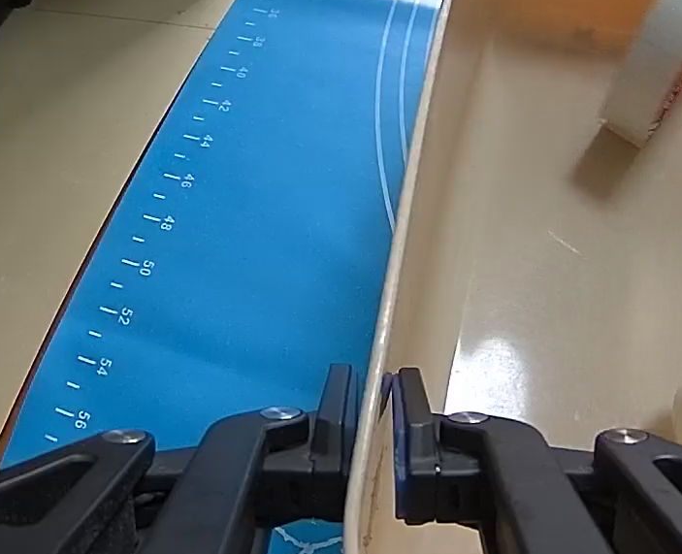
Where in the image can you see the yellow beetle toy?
Not in frame.
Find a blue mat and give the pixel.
column 222, row 158
